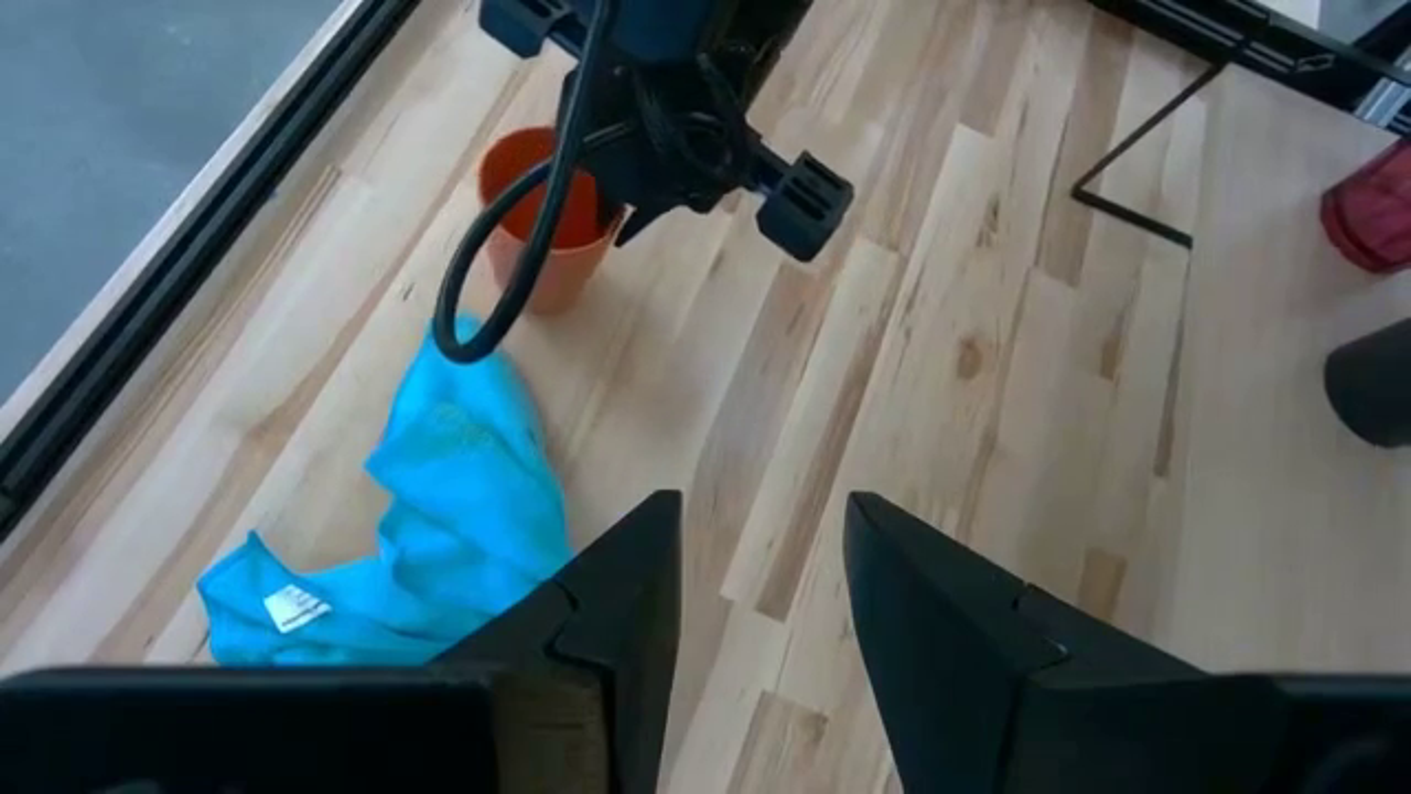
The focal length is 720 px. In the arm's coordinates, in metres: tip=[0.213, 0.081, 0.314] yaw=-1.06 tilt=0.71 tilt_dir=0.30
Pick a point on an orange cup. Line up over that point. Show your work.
Orange cup: pixel (561, 285)
Going straight down, the gripper lands at: (629, 626)
Offset right in the image ≈ -0.051 m
Offset up in the image ≈ 0.189 m
Image right, in the arm's axes = (cos(yaw), sin(yaw)) = (cos(-1.06), sin(-1.06)) = (0.489, -0.872)
Image up, in the arm's axes = (-sin(yaw), cos(yaw)) = (0.872, 0.489)
Move = offset right × image right + offset up × image up = -0.051 × (0.489, -0.872) + 0.189 × (0.872, 0.489) = (0.140, 0.137) m
Goal = tip + move = (0.213, 0.081) + (0.140, 0.137) = (0.353, 0.218) m
Length of the move = √(0.140² + 0.137²) = 0.196 m
Already lined up (within 0.02 m)? 0.196 ≥ 0.02, so no
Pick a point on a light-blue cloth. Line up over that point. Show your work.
Light-blue cloth: pixel (472, 530)
Going straight down, the gripper lands at: (629, 626)
Offset right in the image ≈ -0.087 m
Offset up in the image ≈ 0.045 m
Image right, in the arm's axes = (cos(yaw), sin(yaw)) = (cos(-1.06), sin(-1.06)) = (0.489, -0.872)
Image up, in the arm's axes = (-sin(yaw), cos(yaw)) = (0.872, 0.489)
Move = offset right × image right + offset up × image up = -0.087 × (0.489, -0.872) + 0.045 × (0.872, 0.489) = (-0.003, 0.098) m
Goal = tip + move = (0.213, 0.081) + (-0.003, 0.098) = (0.210, 0.179) m
Length of the move = √((-0.003)² + 0.098²) = 0.098 m
Already lined up (within 0.02 m)? 0.098 ≥ 0.02, so no
